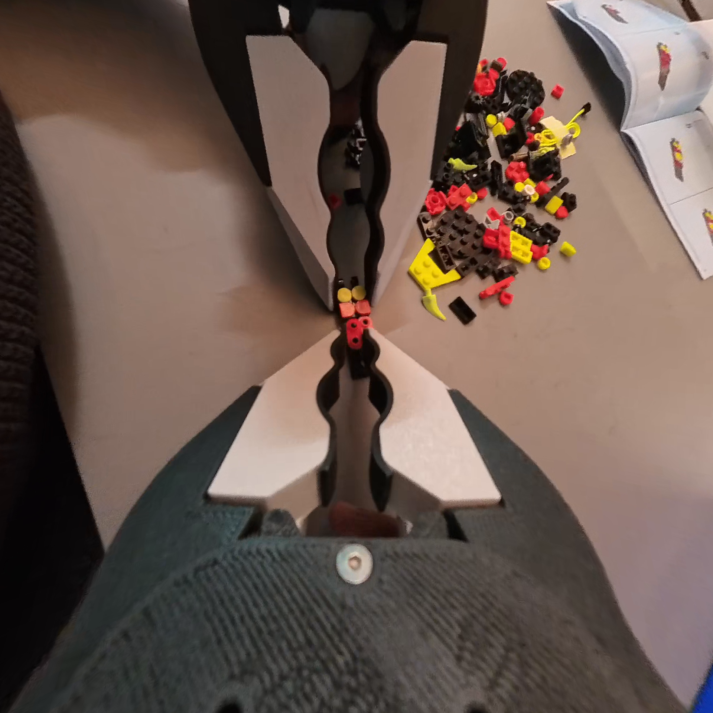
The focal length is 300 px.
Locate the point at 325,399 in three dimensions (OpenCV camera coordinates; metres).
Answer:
(-0.010, 0.014, 0.100)

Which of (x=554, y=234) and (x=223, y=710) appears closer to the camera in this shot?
(x=223, y=710)

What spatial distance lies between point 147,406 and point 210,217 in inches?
3.99

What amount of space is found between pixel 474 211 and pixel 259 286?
148 millimetres

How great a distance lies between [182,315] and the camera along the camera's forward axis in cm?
14.8

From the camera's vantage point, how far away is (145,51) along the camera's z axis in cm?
16.8

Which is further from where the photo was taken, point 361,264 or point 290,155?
point 361,264

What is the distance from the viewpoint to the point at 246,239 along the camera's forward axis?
0.162m

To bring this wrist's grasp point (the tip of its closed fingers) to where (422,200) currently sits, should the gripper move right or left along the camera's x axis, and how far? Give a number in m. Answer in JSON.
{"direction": "right", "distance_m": 0.029}

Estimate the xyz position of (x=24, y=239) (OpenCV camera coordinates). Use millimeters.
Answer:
(-121, -42, 109)

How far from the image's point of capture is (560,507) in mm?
62

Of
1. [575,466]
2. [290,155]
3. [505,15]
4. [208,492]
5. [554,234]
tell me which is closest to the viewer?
[208,492]

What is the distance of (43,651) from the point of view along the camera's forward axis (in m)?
0.123

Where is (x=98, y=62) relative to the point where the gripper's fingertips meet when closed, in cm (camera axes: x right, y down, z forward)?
(-13.9, -14.4, 0.8)

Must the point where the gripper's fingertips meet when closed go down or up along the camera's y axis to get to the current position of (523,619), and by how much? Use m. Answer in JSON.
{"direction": "down", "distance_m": 0.053}

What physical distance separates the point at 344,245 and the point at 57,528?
18.5cm

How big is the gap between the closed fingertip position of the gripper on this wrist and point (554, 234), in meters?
0.158

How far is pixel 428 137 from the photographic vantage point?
0.117 m

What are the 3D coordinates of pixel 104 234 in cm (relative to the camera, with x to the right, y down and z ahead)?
(-12.3, -6.0, 14.6)

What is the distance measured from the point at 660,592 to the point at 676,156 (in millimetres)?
325

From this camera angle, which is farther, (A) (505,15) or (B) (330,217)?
(A) (505,15)

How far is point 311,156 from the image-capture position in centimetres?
11.2

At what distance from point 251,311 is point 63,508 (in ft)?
0.375

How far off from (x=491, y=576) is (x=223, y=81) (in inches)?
5.80

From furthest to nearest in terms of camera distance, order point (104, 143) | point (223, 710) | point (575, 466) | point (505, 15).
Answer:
point (505, 15) → point (575, 466) → point (104, 143) → point (223, 710)

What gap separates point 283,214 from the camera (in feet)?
0.403

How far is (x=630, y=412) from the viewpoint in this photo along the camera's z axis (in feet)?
0.641
